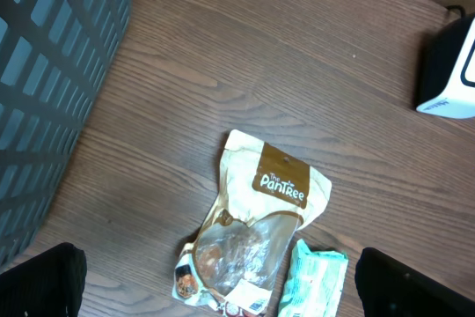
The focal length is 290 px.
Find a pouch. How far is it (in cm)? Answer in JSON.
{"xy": [257, 219], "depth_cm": 34.0}
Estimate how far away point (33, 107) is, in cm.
19.9
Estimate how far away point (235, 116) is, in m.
0.379
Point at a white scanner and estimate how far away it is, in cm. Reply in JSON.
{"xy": [464, 65], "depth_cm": 35.0}
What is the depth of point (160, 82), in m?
0.368
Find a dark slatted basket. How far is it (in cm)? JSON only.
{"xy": [15, 114], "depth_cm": 18.0}
